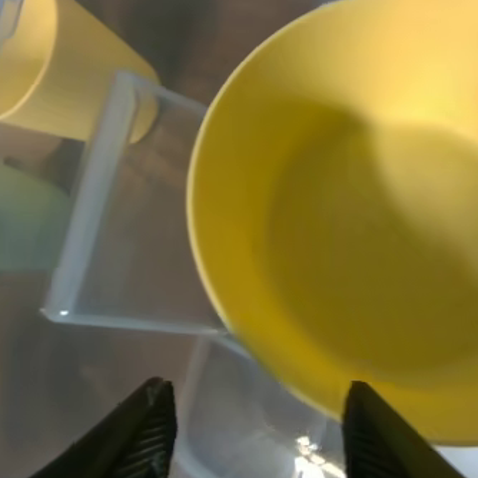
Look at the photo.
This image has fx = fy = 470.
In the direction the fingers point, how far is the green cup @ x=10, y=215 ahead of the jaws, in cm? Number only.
18.7
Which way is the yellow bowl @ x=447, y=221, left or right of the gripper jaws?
right
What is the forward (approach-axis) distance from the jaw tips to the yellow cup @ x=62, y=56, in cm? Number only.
17.0
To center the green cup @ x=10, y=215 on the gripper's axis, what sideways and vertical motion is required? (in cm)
14.6 left, 2.5 down
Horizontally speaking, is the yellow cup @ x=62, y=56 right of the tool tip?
No
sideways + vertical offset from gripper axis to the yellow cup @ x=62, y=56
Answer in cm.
9.4 left, 6.3 up
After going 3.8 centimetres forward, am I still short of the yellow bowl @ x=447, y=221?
Yes
